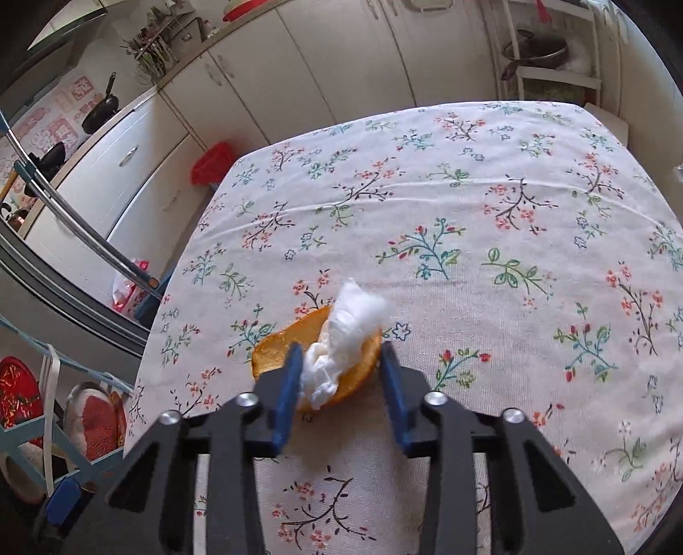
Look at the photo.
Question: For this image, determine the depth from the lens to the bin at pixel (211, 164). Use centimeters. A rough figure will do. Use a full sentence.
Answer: Measured from the camera, the bin at pixel (211, 164) is 103 cm away.

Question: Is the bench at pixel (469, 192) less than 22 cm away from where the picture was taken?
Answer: yes

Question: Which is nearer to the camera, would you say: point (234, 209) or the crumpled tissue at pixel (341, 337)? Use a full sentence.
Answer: Measured from the camera, the closer of point (234, 209) and the crumpled tissue at pixel (341, 337) is the crumpled tissue at pixel (341, 337).

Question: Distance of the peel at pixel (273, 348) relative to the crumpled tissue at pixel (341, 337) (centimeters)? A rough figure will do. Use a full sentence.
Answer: The distance separating the crumpled tissue at pixel (341, 337) and the peel at pixel (273, 348) is roughly 4 cm.

